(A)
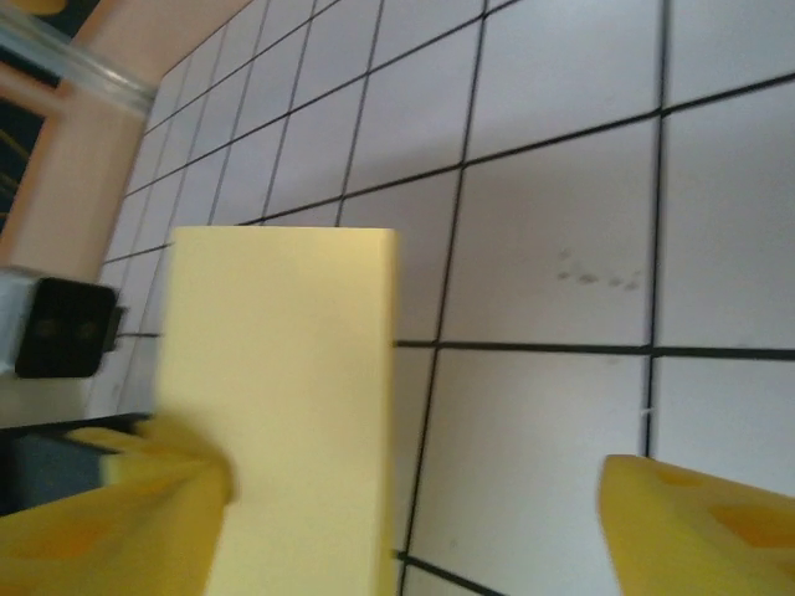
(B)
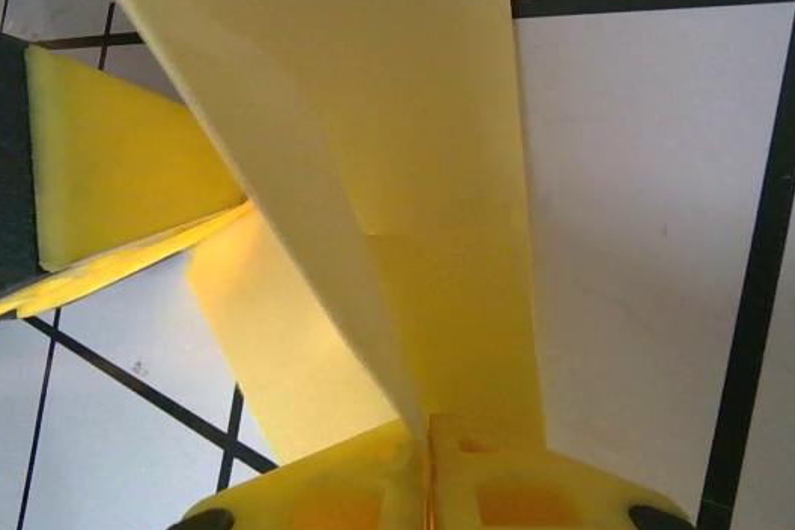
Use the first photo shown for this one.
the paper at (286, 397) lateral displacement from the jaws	left 1.5 in
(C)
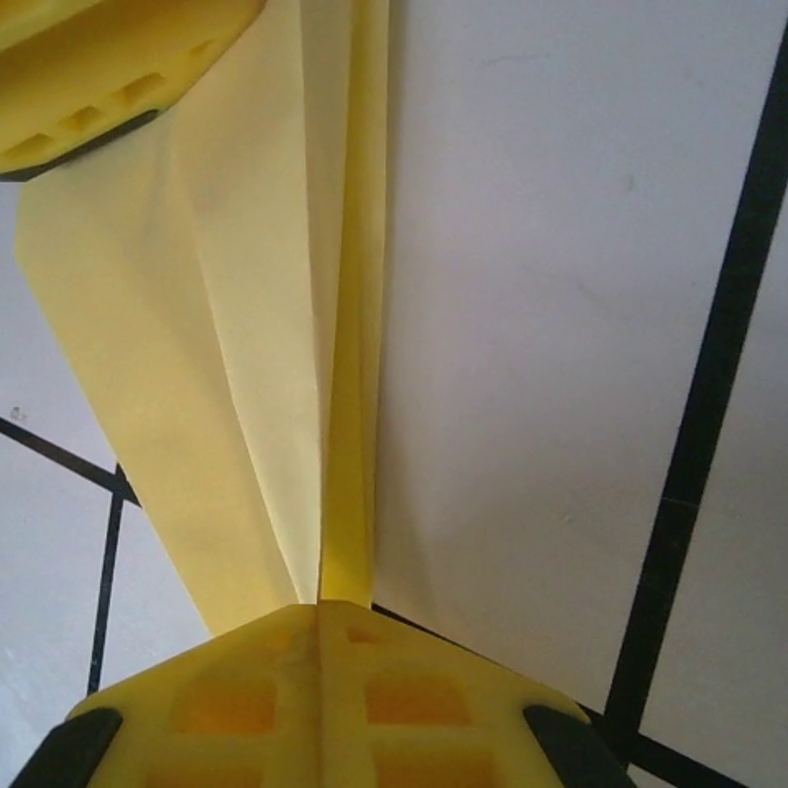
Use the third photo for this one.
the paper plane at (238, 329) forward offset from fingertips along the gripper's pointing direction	1.5 in
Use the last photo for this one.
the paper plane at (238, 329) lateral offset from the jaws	left 0.5 in
